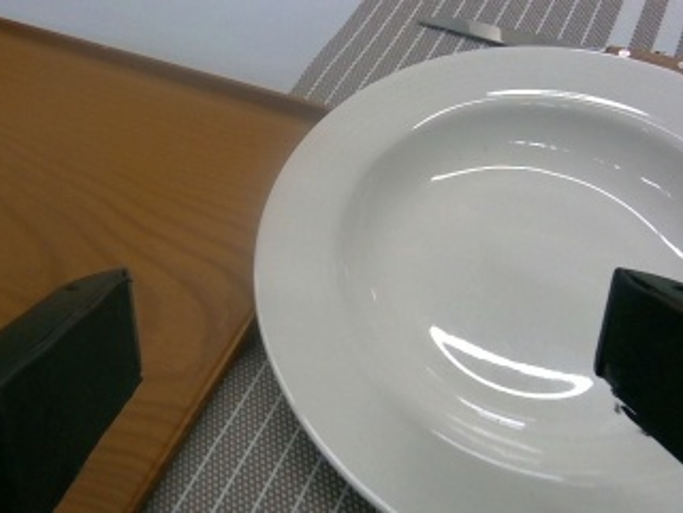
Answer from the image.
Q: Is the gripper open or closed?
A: The gripper is open, with its two fingers spread apart.
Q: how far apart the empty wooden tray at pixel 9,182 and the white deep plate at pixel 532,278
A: 0.27 m
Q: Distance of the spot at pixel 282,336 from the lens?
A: 0.16 m
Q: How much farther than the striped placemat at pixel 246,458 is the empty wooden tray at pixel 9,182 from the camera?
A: 0.08 m
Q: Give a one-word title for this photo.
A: Tableware
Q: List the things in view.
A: White plate, striped mat, brown wooden surface, metal utensil, black gripper fingers
